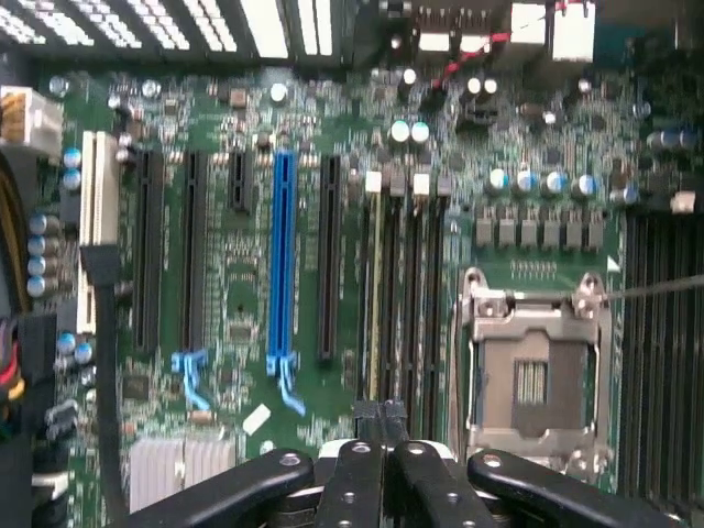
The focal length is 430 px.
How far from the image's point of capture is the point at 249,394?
0.200 metres

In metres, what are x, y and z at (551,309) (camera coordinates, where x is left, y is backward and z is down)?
(-0.093, -0.199, 0.019)

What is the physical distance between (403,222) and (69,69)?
0.555ft

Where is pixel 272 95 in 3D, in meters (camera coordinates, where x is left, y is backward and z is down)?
(0.036, -0.199, -0.080)

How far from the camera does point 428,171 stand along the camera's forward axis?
0.201 metres

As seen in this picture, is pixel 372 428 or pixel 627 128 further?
pixel 627 128

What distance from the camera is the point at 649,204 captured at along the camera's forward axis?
0.189 meters

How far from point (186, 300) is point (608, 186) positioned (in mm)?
203

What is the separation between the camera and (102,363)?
18.6cm

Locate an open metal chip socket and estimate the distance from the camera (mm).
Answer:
[535, 373], 200 mm

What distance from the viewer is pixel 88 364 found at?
0.198m

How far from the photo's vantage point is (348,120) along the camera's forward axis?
201 millimetres

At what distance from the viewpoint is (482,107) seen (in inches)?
7.54

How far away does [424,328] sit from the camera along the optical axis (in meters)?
0.199

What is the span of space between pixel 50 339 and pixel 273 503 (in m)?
0.156

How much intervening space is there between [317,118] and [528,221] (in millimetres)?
108

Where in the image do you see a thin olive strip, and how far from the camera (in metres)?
(376, 286), 0.199 metres

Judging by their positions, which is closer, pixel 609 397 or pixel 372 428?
pixel 372 428

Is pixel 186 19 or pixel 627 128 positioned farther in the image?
pixel 627 128
